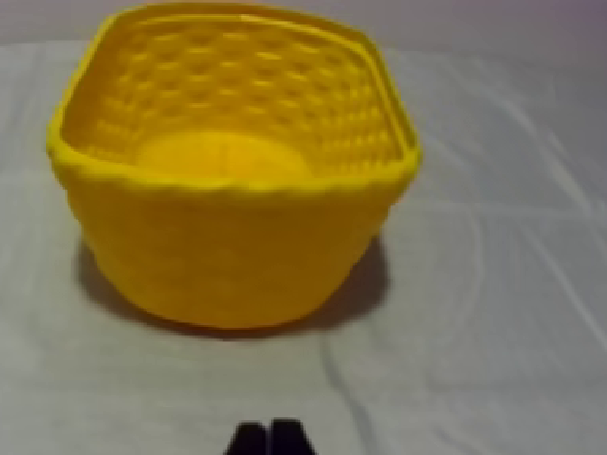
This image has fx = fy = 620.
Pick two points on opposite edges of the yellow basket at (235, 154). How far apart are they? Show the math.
Physical size ≈ 16.9 cm
Opposite edges: (53, 166), (417, 166)
Size in the image = 417 - 53 = 364 px
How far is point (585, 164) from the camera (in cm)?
54.0
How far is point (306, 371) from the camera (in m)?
0.328
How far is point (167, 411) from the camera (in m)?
0.298
